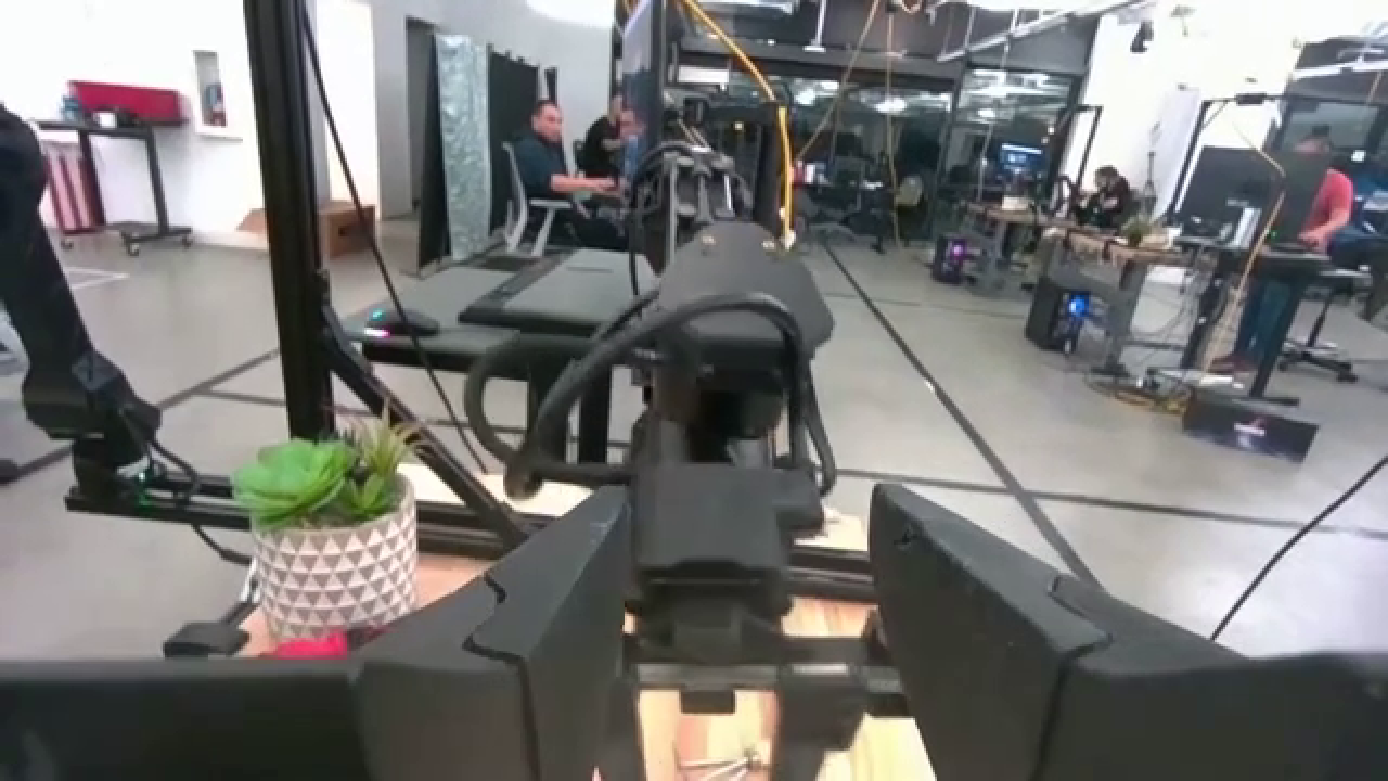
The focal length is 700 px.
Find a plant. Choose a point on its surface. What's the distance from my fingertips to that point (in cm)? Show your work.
Where the fingertips would meet: at (756, 514), depth: about 10.9 cm
Plant: at (315, 484), depth: about 57.4 cm
Forward = object depth - fingertip depth = 57.4 - 10.9 = 46.5 cm
Right of the fingertips: about -31.7 cm
Down from the fingertips: about 5.6 cm
Total distance = sqrt(forward^2 + right^2 + down^2) = sqrt(46.5^2 + (-31.7)^2 + 5.6^2) = 56.6 cm
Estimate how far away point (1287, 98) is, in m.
4.55
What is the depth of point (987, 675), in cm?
7.3
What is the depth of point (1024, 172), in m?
5.80
